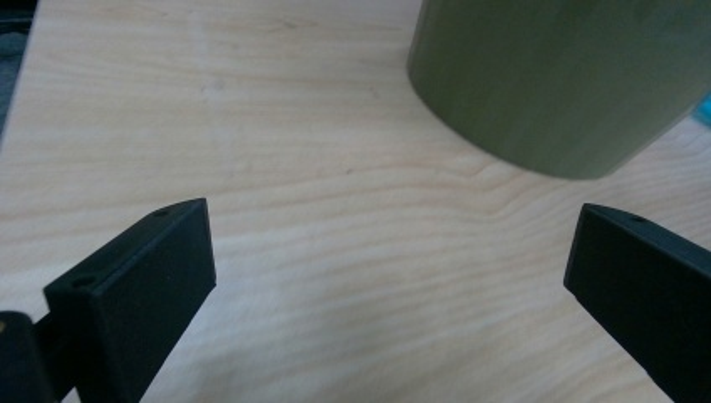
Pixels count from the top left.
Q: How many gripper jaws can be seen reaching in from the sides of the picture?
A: Two
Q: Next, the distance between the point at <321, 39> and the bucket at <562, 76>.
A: ~15.7 cm
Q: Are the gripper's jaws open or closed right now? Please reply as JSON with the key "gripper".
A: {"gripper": "open"}
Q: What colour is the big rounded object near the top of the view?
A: Olive green
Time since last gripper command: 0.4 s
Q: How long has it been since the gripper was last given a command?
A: It has been 0.4 s since the last gripper command.
